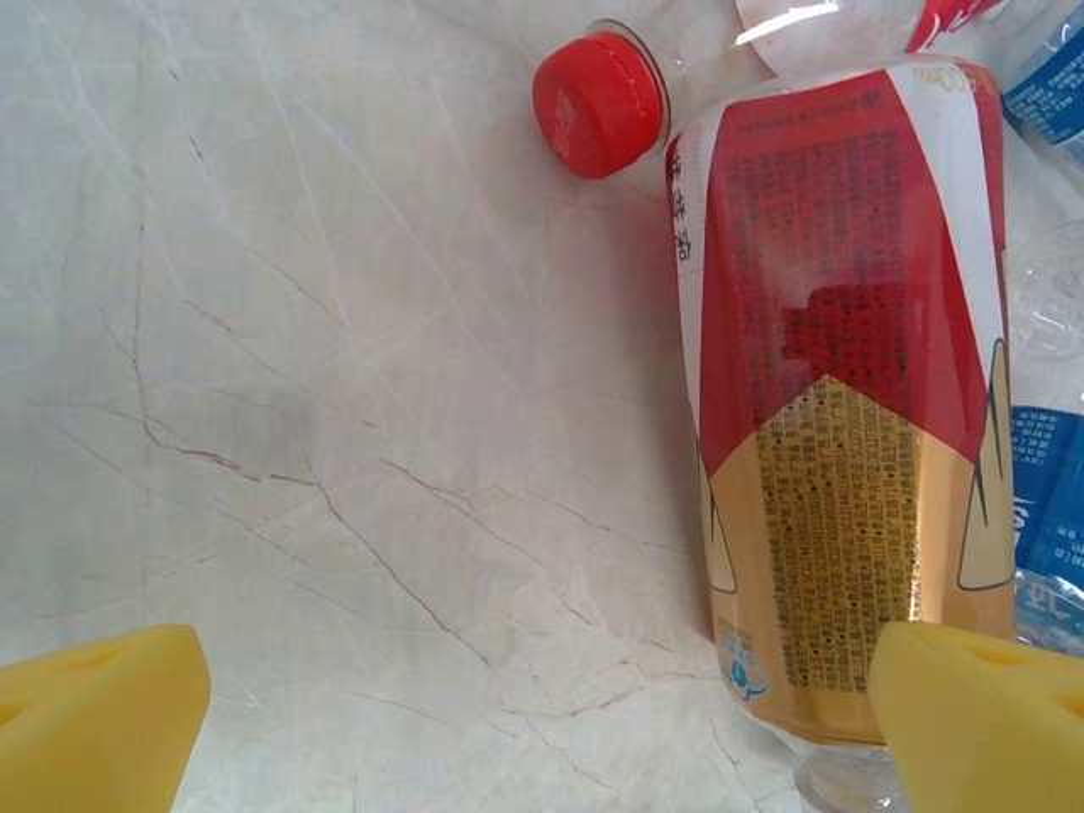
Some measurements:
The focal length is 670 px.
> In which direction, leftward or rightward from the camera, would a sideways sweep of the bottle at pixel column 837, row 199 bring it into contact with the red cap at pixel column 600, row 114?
leftward
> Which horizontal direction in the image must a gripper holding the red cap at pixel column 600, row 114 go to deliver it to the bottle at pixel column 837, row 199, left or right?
right
